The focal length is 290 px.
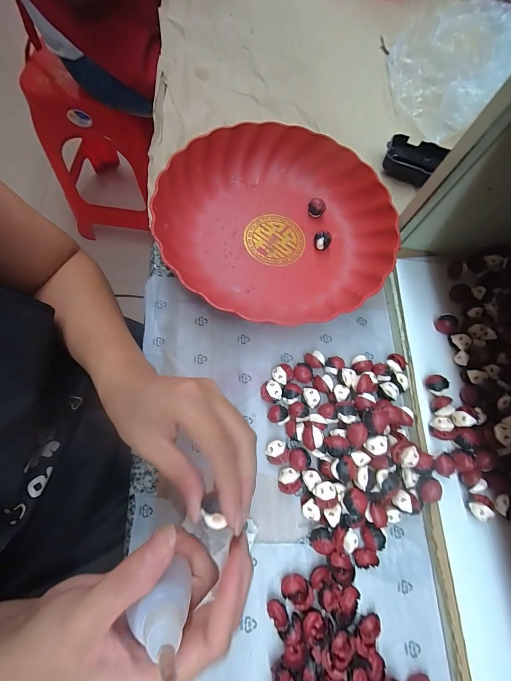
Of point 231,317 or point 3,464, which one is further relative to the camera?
point 231,317

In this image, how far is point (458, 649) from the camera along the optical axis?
21.1 cm

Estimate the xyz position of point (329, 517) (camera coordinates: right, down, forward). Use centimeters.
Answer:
(5.9, 14.2, 23.0)

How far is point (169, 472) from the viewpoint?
0.551 feet

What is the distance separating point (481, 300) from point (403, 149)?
0.23 m

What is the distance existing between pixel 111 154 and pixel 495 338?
1388mm

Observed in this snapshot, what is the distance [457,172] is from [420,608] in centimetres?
35.1

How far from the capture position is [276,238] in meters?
0.33

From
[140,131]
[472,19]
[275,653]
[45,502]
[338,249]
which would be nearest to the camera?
[275,653]

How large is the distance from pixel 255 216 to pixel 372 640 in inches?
15.79

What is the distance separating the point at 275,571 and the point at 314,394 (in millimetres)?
144

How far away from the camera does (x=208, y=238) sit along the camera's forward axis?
322 mm

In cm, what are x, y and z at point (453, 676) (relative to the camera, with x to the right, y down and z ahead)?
(14.6, 24.8, 21.1)

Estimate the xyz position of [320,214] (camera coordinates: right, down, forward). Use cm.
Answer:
(7.7, -14.8, 33.7)

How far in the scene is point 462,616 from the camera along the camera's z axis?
0.703ft

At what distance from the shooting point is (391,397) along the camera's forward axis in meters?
0.27

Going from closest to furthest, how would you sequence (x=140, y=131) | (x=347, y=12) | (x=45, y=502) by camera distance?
(x=45, y=502) < (x=347, y=12) < (x=140, y=131)

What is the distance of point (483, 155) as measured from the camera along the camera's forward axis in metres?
0.21

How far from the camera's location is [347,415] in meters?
0.25

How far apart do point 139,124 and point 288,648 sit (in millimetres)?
963

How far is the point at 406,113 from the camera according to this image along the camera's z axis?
40.4 cm

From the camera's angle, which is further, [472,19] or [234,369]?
[472,19]

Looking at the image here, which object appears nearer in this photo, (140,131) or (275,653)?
(275,653)
